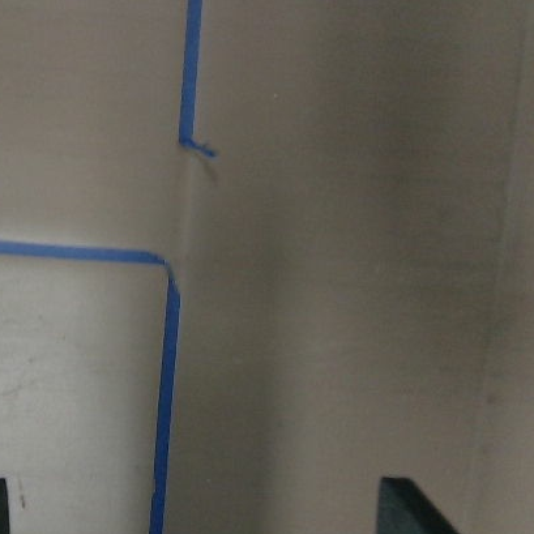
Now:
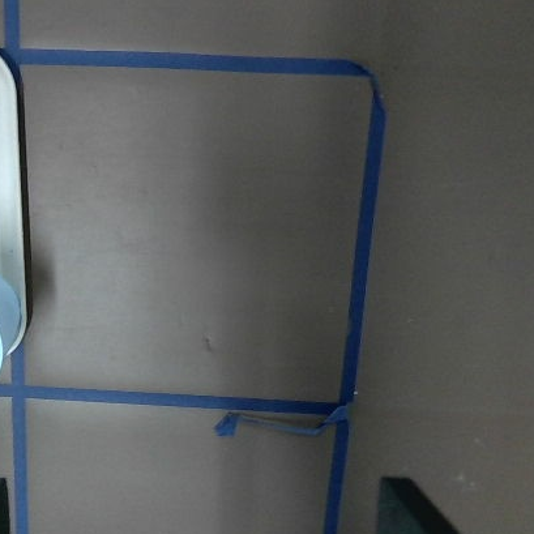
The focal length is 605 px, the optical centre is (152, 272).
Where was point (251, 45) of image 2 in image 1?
[60, 235]
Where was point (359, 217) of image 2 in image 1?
[159, 386]
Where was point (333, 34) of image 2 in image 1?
[131, 230]
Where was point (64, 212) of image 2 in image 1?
out of view
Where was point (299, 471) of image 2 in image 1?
out of view
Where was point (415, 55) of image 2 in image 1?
[202, 250]
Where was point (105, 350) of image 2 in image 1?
out of view
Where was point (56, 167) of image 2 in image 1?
out of view
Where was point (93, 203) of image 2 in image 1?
out of view
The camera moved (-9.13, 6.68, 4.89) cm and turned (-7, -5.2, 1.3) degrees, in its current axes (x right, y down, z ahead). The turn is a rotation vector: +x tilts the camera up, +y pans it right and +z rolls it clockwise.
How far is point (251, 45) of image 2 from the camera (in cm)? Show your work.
Same point in image 1: (60, 235)
Lens distortion: small
Corrected for the turn = (60, 235) rotated by (7, 5.2, -1.3) degrees = (113, 162)
Parallax in x = 113 - 251 = -138 px
Pixels from centre = 113 - 152 = -39 px
Depth = (focal length × move right - pixels from centre × move ahead) / parallax = (605 × (-9.13) - (-39) × 4.89) / (-138) = (-5523.65 - (-190.71)) / (-138) = -5332.94 / (-138) = 38.6 cm
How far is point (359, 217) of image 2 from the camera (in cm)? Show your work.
Same point in image 1: (159, 386)
Lens distortion: small
Corrected for the turn = (159, 386) rotated by (7, 5.2, -1.3) degrees = (215, 310)
Parallax in x = 215 - 359 = -144 px
Pixels from centre = 215 - 152 = 63 px
Depth = (focal length × move right - pixels from centre × move ahead) / parallax = (605 × (-9.13) - 63 × 4.89) / (-144) = (-5523.65 - 308.07) / (-144) = -5831.72 / (-144) = 40.5 cm
